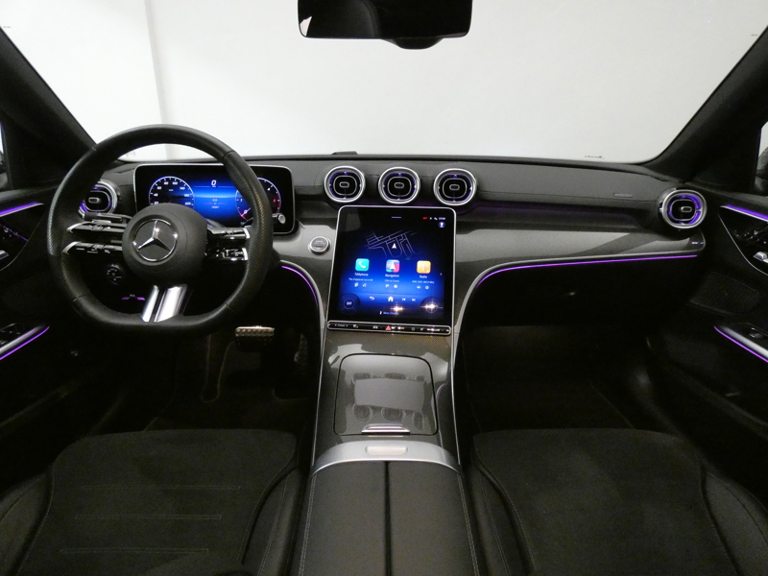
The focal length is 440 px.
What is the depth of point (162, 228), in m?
0.695
